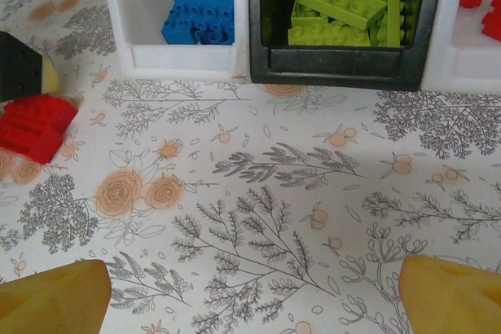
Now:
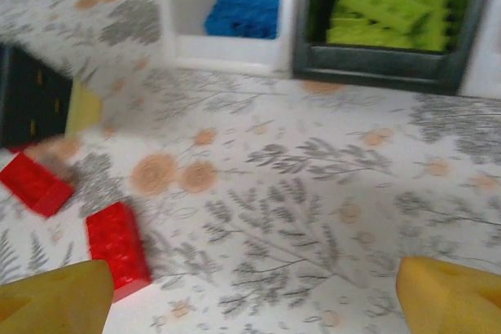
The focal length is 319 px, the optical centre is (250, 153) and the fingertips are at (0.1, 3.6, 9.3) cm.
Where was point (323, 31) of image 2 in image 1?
[283, 32]
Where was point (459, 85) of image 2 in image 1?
[420, 81]
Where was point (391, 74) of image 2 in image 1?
[352, 73]
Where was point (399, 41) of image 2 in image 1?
[358, 38]
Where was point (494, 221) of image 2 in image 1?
[461, 215]
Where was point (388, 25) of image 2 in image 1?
[346, 22]
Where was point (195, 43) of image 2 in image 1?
[151, 52]
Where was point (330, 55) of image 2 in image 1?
[289, 58]
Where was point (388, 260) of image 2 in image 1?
[359, 264]
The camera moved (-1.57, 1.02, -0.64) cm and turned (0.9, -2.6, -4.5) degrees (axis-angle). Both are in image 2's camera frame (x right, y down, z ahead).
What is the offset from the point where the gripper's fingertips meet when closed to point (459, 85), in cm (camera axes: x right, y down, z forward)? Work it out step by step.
Match in image 1: (420, 81)
Lens distortion: small, but the parallax is too slight for a reliable depth
Depth ≈ 21.0 cm
Right of the camera = (x - centre x) * depth / focal length = (459 - 250) * 21.0 / 319 = 13.8 cm
Down from the camera = (y - centre y) * depth / focal length = (85 - 153) * 21.0 / 319 = -4.5 cm
Offset = (right, down, depth) - fingertips = (13.8, -4.5, 21.0) - (0.1, 3.6, 9.3) = (13.7, -8.1, 11.7) cm
Would closing now pinch that exact spot? no
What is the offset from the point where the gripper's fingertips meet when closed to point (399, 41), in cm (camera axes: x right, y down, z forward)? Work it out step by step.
Match in image 1: (358, 38)
Lens distortion: small
With the camera's turn undone = (358, 38) rotated by (-0.9, 2.6, 4.5) degrees = (382, 51)
Disparity in x = 382 - 399 = -17 px
Pixels from centre = 382 - 250 = 132 px
Depth = (focal length * move right - pixels from centre * move ahead) / disparity = (319 * (-1.57) - 132 * (-0.64)) / (-17) = (-500.83 - (-84.48)) / (-17) = -416.35 / (-17) = 24.5 cm
Right of the camera = (x - centre x) * depth / focal length = (399 - 250) * 24.5 / 319 = 11.4 cm
Down from the camera = (y - centre y) * depth / focal length = (41 - 153) * 24.5 / 319 = -8.6 cm
Offset = (right, down, depth) - fingertips = (11.4, -8.6, 24.5) - (0.1, 3.6, 9.3) = (11.3, -12.2, 15.2) cm
Would closing now pinch that exact spot? no
